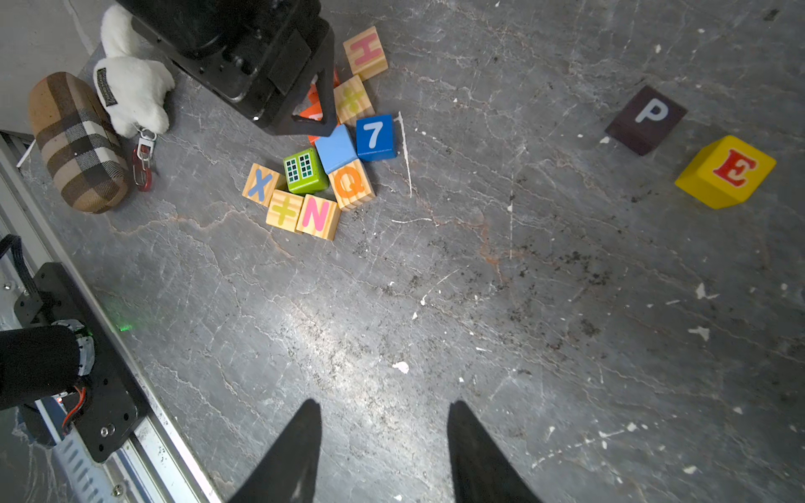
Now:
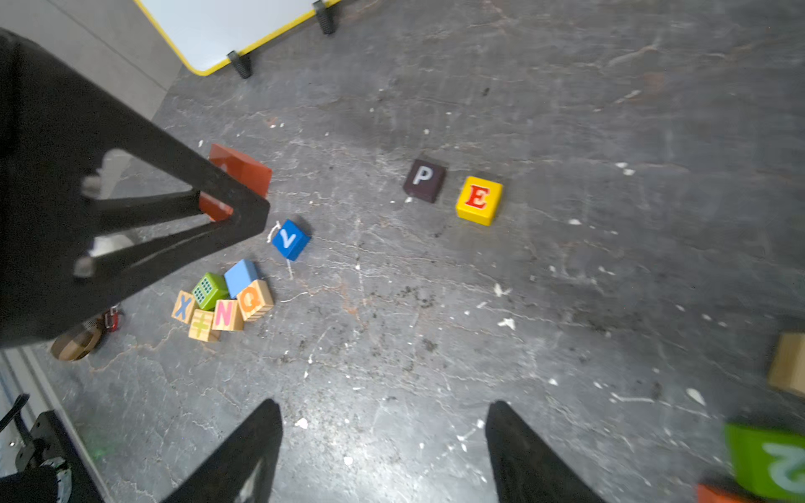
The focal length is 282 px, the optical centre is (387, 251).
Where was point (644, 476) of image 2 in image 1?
out of view
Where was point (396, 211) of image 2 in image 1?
[582, 151]
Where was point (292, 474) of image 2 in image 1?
[381, 415]
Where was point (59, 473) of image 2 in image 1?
[80, 339]
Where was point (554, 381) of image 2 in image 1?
[739, 410]
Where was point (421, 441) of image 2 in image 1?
[553, 424]
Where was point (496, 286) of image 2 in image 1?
[699, 285]
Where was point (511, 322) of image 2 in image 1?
[706, 332]
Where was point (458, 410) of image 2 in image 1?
[607, 406]
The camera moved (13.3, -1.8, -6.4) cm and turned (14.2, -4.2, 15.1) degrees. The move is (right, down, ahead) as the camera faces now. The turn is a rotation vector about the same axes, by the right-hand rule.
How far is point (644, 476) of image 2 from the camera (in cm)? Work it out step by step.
Match in image 1: out of view, so can't triangulate
Estimated depth: about 17.4 cm
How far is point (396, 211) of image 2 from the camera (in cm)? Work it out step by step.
Match in image 1: (582, 151)
Lens distortion: small
Corrected for the turn = (582, 151) rotated by (-14.2, 4.2, -15.1) degrees = (574, 173)
Parallax in x = 574 - 396 = 178 px
Pixels from centre = 574 - 387 = 187 px
Depth = (focal length * move right - pixels from centre * move ahead) / parallax = (282 * 13.3 - 187 * (-6.4)) / 178 = (3750.6 - (-1196.8)) / 178 = 4947.4 / 178 = 27.8 cm
